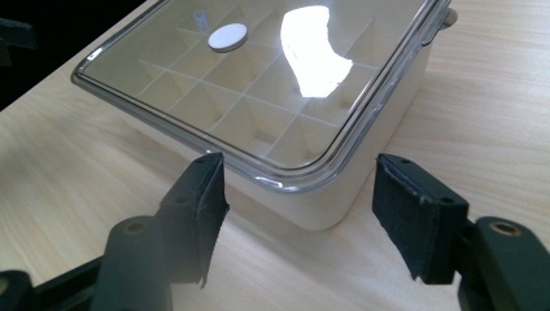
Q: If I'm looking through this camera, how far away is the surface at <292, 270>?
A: Approx. 193 millimetres.
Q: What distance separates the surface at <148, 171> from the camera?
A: Approx. 286 millimetres.
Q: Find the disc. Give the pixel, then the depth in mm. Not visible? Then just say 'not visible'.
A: <227, 36>, 237 millimetres
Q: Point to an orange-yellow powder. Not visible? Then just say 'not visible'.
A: not visible
